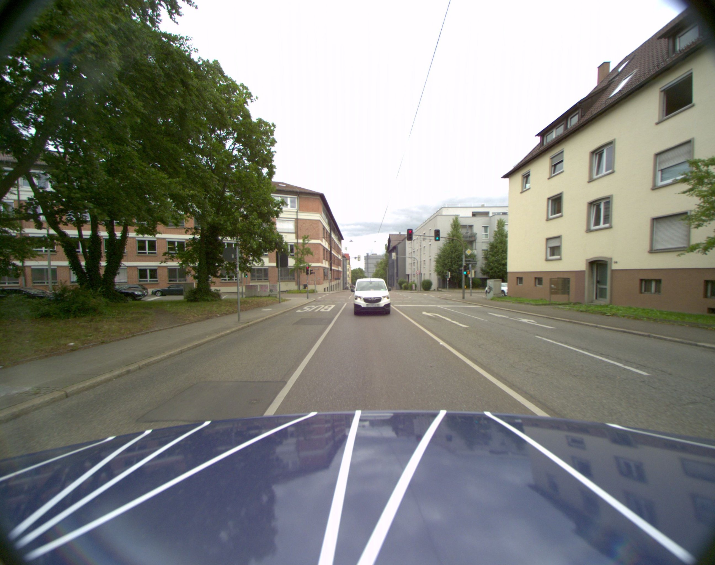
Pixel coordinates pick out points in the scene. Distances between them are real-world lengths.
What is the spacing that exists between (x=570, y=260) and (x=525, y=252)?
4.52 metres

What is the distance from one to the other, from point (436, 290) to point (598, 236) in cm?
2960

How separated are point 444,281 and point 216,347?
38.2 meters

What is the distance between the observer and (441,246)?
4232 centimetres

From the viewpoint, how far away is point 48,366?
5.01 m

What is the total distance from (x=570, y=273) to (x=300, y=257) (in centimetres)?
2900

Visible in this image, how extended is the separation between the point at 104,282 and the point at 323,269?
99.6 feet

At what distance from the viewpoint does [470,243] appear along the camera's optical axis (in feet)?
147

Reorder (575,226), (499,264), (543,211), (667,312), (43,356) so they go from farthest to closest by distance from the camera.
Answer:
(499,264) > (543,211) > (575,226) > (667,312) > (43,356)

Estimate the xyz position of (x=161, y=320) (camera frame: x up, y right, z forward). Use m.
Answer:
(-1.38, -7.65, 9.74)

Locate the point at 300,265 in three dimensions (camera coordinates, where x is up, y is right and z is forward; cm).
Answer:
(273, -818, 3531)

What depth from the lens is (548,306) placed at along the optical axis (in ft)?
49.5

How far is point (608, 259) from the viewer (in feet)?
44.9

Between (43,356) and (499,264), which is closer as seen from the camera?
(43,356)

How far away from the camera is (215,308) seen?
13467 mm

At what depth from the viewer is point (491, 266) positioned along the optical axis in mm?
38511

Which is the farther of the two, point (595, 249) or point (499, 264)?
point (499, 264)

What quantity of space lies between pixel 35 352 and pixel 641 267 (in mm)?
21840

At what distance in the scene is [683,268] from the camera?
34.5ft

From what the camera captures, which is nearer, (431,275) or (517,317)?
(517,317)

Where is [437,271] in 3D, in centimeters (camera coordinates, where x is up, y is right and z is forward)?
(213, 1218, 3903)

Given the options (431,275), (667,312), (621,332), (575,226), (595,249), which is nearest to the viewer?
(621,332)

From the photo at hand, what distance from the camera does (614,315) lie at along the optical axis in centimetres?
1082
